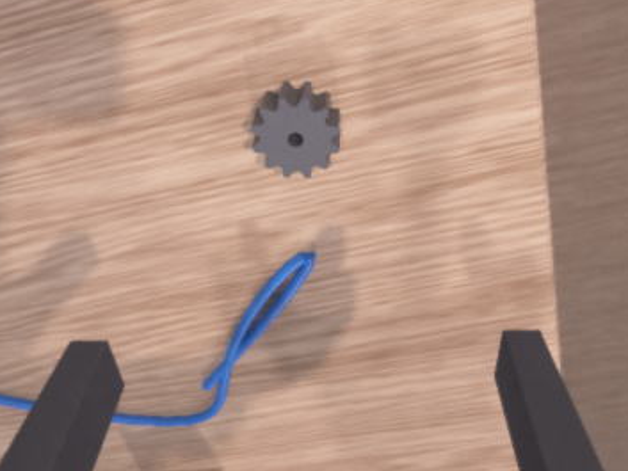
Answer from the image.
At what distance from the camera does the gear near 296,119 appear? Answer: 0.204 m
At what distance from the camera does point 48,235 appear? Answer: 0.259 m
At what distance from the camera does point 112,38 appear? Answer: 0.207 m
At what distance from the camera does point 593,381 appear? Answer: 1.544 m
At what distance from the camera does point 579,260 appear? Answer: 1.309 m
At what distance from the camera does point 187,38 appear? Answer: 0.205 m
